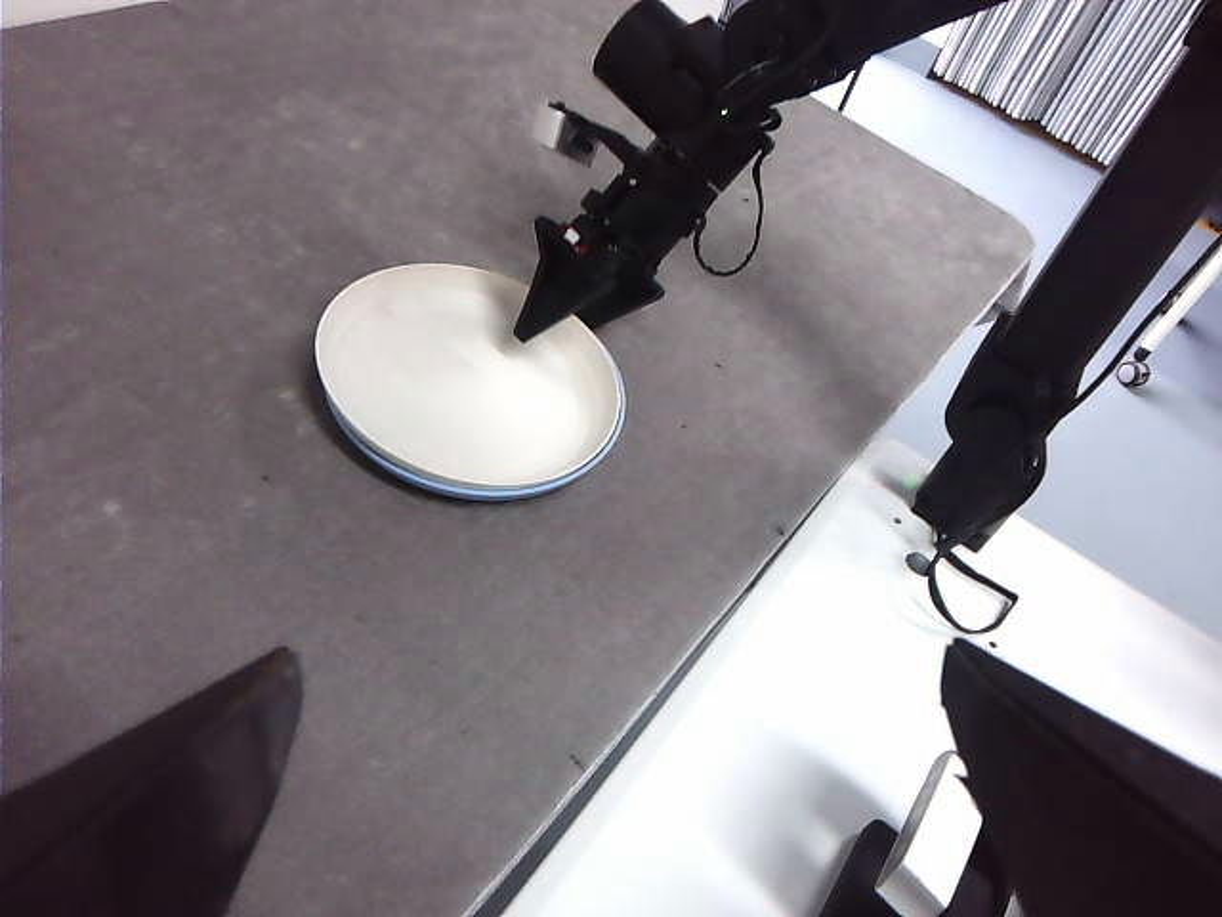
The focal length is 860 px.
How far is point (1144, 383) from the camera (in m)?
2.226
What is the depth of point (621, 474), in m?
0.593
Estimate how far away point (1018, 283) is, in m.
0.966
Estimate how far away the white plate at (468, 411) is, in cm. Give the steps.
True span ~ 20.4 cm
Edge pixels: (318, 333), (616, 432)
Span in pixels = sqrt((616 - 318)**2 + (432 - 333)**2) = 314 px
Distance from the camera = focal length * true span / span in pixels = 860 * 20.4 / 314 = 55.9 cm
